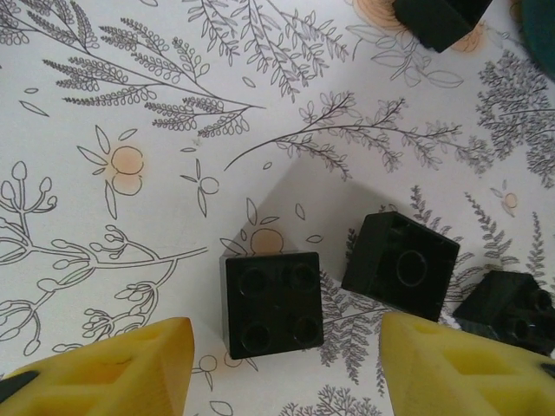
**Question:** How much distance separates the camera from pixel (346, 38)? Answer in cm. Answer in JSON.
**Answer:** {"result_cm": 14.7}

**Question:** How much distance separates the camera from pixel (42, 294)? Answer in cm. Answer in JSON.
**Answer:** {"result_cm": 10.7}

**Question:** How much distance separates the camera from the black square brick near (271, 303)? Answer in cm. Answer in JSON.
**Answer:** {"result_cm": 10.7}

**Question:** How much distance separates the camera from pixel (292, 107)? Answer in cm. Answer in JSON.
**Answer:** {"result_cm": 13.7}

